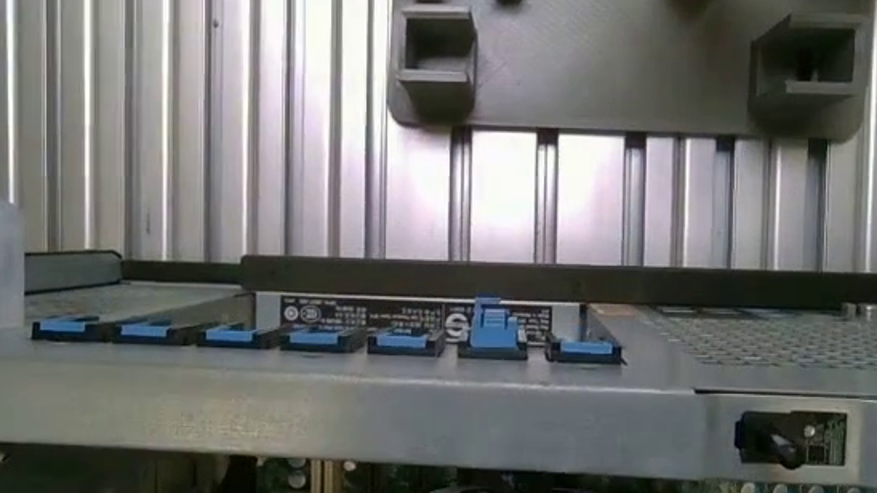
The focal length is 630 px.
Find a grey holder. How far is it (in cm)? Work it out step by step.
Position in the image: (808, 61)
Edges: (751, 72), (868, 72)
Span in the image = 868 − 751 = 117 px
Real span ≈ 4.3 cm
Distance = focal length × real span / span in the image = 630 × 4.3 / 117 = 23.2 cm
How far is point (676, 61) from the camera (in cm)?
27.2
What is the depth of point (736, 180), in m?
0.275
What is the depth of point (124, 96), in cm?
29.6
